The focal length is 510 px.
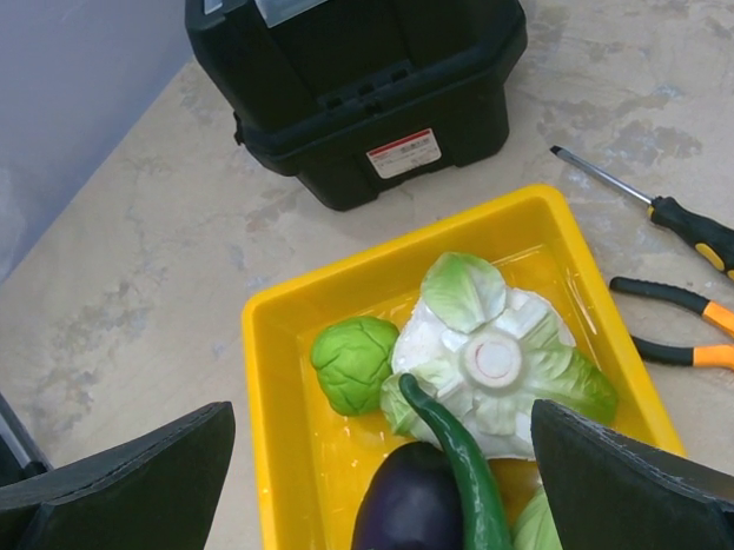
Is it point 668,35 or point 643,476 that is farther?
point 668,35

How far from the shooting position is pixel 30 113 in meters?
0.606

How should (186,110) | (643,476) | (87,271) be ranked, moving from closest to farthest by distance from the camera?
(643,476), (87,271), (186,110)

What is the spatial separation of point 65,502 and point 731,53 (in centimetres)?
51.2

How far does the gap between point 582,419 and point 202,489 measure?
0.294 feet

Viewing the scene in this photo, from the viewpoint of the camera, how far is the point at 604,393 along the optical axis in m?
0.297

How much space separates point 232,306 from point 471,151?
0.257m

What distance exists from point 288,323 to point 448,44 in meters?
0.237

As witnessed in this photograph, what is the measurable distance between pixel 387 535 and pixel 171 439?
0.209m

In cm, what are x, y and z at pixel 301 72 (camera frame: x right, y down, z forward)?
(-4.2, -13.1, 33.4)

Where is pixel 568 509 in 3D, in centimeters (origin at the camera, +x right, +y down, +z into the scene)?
(4.5, 5.3, 11.2)

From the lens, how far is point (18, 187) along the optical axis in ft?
2.063

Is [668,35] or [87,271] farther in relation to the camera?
[87,271]

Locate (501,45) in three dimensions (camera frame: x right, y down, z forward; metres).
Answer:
(0.090, -0.153, 0.339)

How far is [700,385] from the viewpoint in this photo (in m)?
0.312

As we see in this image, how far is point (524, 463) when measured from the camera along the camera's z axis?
32.3cm

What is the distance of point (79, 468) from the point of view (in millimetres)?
88

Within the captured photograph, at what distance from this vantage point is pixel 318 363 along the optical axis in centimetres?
34.8

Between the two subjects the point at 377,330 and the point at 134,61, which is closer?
the point at 377,330

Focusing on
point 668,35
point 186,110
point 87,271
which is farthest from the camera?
point 186,110

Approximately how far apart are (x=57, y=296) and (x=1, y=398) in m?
0.120

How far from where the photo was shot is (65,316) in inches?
22.34

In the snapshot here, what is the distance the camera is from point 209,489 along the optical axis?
0.408 feet
